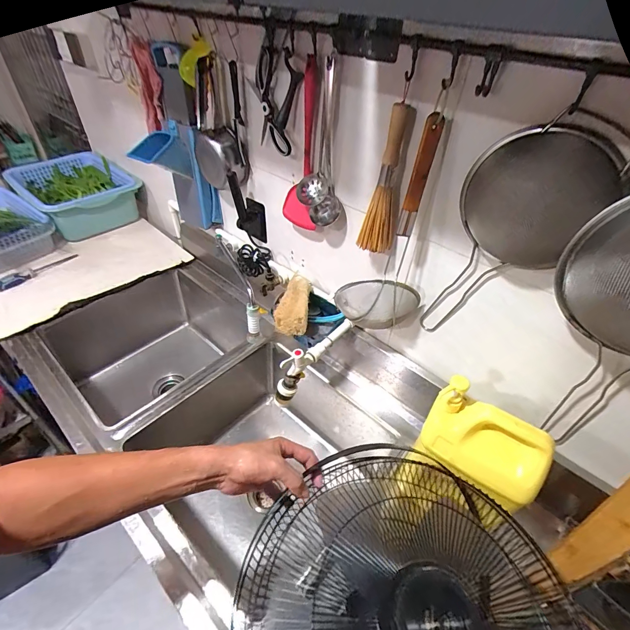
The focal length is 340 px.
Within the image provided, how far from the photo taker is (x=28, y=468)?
35.6 cm

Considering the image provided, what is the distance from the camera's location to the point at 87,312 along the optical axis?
1067mm

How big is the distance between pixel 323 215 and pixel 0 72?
2248 millimetres

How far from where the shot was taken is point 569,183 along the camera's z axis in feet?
1.499

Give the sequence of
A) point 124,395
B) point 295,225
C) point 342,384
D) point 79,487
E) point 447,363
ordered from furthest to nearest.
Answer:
point 124,395 → point 342,384 → point 295,225 → point 447,363 → point 79,487

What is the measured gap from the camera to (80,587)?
3.740 feet

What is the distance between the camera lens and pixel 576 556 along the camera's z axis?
54.0 cm

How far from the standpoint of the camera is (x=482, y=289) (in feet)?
2.048

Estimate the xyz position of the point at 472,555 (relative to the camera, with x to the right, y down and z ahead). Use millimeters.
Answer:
(225, 343, 492)

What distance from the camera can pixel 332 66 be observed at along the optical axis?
591mm

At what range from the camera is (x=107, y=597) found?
3.698ft

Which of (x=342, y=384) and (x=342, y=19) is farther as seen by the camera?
(x=342, y=384)

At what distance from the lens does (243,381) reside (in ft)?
3.604

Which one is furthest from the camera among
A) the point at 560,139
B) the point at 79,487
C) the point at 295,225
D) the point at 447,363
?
the point at 295,225

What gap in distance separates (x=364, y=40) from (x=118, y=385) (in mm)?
1214

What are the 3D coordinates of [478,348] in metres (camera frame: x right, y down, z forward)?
(0.330, 0.068, 0.694)

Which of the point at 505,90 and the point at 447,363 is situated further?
the point at 447,363

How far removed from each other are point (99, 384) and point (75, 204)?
647mm

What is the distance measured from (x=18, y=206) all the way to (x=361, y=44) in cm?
136.5

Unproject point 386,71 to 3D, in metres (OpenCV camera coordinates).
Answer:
(0.112, -0.384, 0.543)

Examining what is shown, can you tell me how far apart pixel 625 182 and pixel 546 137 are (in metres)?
0.108

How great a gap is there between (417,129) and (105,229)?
1248 mm
